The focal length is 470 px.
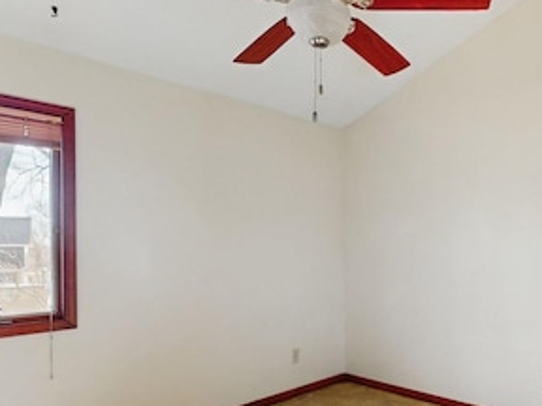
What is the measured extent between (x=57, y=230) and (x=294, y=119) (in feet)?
6.19

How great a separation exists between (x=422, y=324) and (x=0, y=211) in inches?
108

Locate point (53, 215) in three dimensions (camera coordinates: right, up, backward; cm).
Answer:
(-114, -9, -304)

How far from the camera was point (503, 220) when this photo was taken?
2974 mm

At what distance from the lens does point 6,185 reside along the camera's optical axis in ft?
9.74

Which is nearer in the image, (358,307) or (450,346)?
(450,346)

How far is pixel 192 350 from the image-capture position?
337cm

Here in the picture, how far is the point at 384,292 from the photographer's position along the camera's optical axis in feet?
12.6

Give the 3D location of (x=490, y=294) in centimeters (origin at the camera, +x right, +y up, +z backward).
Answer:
(155, -64, -303)

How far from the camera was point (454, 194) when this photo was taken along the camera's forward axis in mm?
3318

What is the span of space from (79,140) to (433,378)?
287cm

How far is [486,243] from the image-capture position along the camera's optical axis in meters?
3.07

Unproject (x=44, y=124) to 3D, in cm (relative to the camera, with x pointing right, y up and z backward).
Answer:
(-114, 40, -299)

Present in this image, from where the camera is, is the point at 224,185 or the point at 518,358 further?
the point at 224,185

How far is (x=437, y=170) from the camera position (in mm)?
3459

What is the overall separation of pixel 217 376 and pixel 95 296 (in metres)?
1.01

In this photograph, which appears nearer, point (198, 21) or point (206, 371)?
point (198, 21)

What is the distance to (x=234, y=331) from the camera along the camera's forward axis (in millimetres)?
3585

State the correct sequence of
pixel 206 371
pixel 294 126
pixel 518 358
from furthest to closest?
pixel 294 126
pixel 206 371
pixel 518 358

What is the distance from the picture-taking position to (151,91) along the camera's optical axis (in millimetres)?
3328

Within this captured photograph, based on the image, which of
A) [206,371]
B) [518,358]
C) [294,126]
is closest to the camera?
[518,358]

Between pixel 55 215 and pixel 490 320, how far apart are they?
2.78 metres

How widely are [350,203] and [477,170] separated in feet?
4.31
